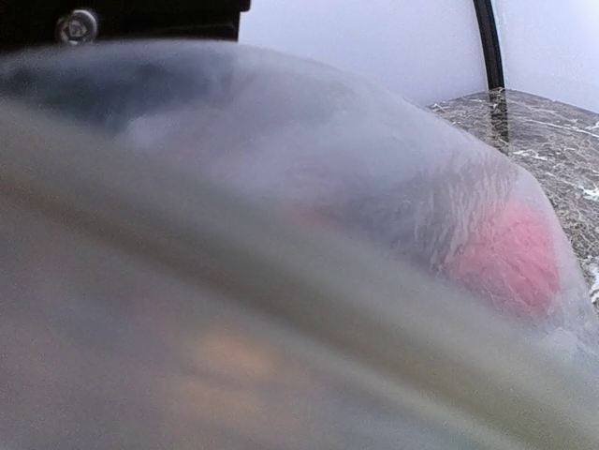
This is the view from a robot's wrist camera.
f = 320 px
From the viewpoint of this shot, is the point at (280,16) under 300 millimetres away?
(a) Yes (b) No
b
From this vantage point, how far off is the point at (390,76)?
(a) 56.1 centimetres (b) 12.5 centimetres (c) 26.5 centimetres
a
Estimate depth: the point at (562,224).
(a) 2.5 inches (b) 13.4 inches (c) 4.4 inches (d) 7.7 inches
d
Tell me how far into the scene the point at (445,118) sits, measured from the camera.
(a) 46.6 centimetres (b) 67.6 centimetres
a
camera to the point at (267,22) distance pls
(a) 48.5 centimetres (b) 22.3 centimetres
a
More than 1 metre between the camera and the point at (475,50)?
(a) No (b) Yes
a
